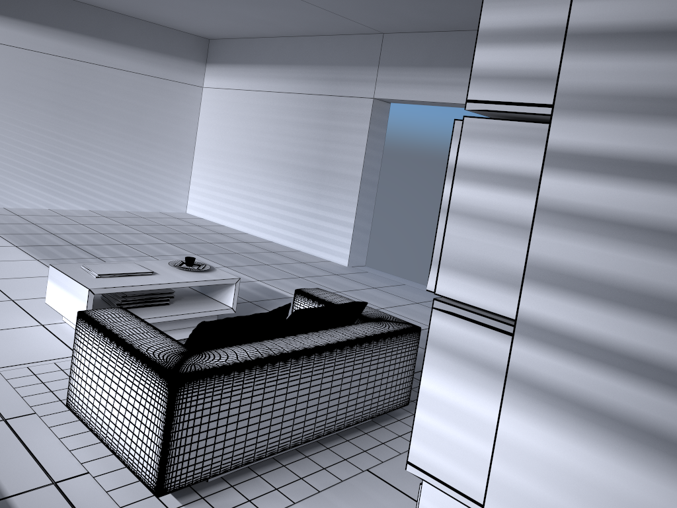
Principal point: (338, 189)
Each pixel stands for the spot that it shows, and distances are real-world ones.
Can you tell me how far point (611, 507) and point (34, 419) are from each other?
2.75 m

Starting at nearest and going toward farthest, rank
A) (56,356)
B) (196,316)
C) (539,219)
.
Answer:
(539,219), (56,356), (196,316)

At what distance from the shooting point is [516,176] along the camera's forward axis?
1.21m

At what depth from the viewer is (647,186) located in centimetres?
87

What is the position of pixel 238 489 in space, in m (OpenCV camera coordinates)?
(-0.43, 1.28, 2.48)

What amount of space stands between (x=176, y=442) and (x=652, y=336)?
1.92 m

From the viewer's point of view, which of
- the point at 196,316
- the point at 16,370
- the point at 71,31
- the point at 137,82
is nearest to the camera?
the point at 16,370

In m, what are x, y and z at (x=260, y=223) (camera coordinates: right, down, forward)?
(-1.19, 0.53, 8.90)

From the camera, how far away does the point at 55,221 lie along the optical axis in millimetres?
7740

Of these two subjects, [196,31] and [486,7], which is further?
[196,31]

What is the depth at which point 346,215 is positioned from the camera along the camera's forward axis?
25.3 feet

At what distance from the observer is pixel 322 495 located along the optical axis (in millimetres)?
2533

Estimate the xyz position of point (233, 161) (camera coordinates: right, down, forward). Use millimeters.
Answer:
(-1698, -444, 9440)

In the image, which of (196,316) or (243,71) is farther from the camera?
(243,71)

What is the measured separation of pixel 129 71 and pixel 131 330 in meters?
7.37

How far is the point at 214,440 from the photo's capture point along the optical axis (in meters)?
2.39

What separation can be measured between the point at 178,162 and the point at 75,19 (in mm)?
2767

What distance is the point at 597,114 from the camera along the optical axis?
925 millimetres

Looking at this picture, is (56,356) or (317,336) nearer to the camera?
(317,336)

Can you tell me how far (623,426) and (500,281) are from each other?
39 cm

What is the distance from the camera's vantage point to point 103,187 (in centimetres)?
914

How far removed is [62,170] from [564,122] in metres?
8.89

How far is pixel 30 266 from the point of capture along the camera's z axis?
5.42 metres
